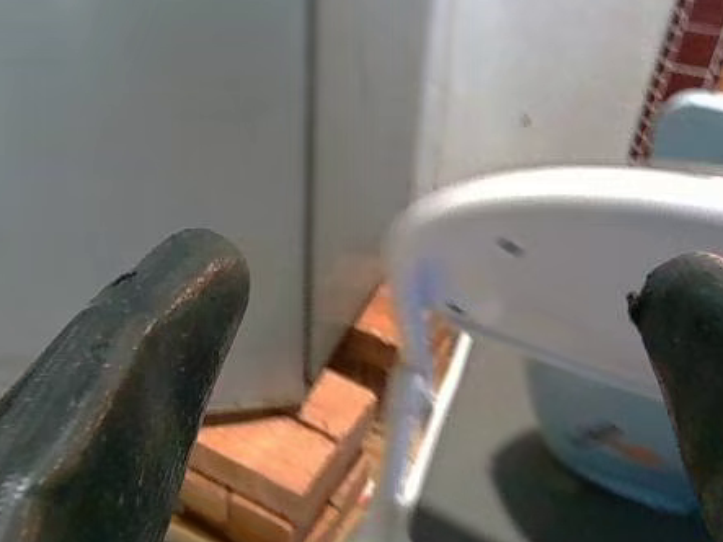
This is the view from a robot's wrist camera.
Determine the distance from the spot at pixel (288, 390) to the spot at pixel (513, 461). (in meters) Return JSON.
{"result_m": 0.35}
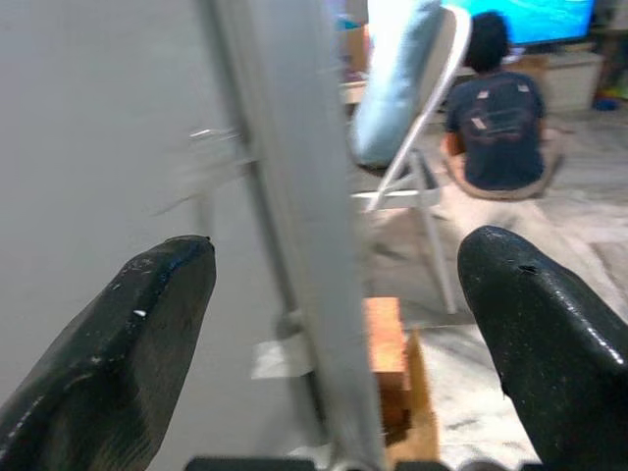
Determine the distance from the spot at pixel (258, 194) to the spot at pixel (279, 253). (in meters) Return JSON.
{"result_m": 0.03}
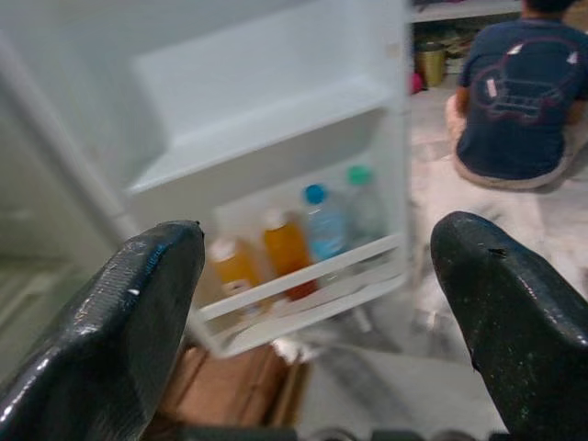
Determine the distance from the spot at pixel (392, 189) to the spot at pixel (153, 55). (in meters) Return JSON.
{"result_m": 0.34}
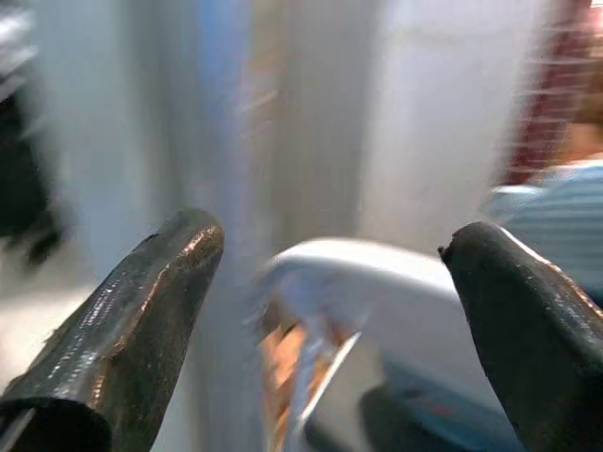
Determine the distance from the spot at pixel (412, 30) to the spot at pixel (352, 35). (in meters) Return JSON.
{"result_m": 0.14}
